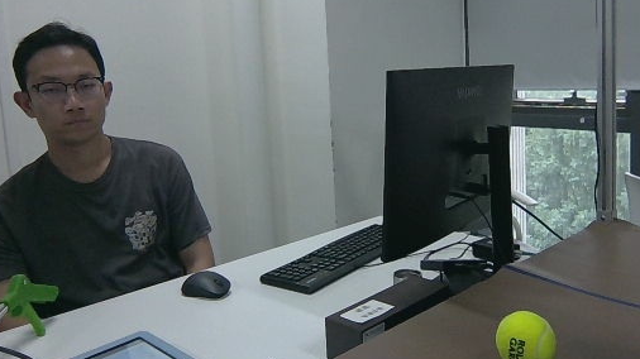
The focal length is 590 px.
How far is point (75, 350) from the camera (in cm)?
97.6
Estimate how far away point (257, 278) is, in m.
1.277
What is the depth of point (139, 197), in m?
1.403
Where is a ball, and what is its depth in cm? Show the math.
Position in the image: (524, 336)
Opposite edges: (496, 341), (555, 341)
Size in the image = 555 - 496 = 59 px
Physical size ~ 6.7 cm
Depth = focal length * physical size / size in the image = 590 * 6.7 / 59 = 67.0 cm
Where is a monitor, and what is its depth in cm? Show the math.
Position in the image: (448, 115)
Opposite edges: (447, 67), (447, 234)
Size in the image = 234 - 67 = 167 px
Physical size ~ 31.9 cm
Depth = focal length * physical size / size in the image = 590 * 31.9 / 167 = 112.7 cm
